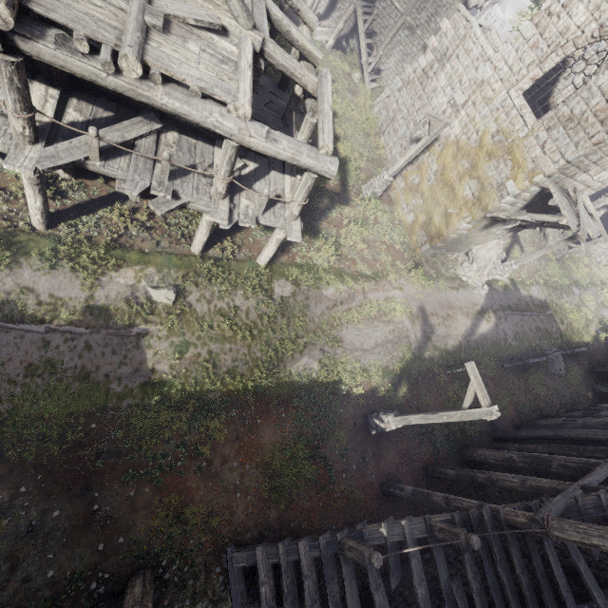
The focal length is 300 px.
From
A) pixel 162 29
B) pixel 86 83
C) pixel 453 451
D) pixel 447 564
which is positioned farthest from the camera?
pixel 453 451

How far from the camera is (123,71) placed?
5.93 metres

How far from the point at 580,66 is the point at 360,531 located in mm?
22049

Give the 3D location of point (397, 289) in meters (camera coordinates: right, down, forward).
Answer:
(4.70, -0.74, 15.26)

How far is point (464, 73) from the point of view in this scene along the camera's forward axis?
15.7 metres

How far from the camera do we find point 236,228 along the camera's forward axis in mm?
12336

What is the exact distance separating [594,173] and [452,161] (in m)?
5.69

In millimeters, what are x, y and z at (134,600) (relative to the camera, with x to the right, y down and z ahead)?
(-3242, 5676, 5812)

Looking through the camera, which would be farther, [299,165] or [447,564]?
[447,564]

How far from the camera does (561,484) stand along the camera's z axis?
27.5 feet

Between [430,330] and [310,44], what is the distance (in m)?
12.7

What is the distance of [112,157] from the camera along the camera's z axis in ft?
25.2

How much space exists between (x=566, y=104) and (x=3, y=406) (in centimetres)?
1991

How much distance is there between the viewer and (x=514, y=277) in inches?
837

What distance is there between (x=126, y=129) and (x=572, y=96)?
601 inches

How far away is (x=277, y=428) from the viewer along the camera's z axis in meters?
9.95

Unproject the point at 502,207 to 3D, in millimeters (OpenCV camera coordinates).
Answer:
(9081, -4421, 13938)

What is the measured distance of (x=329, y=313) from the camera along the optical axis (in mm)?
12688

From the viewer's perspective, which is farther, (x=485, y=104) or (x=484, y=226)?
(x=484, y=226)

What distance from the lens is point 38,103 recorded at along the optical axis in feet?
23.2

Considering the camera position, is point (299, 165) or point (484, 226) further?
point (484, 226)

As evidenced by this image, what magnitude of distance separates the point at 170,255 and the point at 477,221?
14.0 meters

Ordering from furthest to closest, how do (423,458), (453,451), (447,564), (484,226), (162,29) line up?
(484,226) > (453,451) > (423,458) > (447,564) > (162,29)
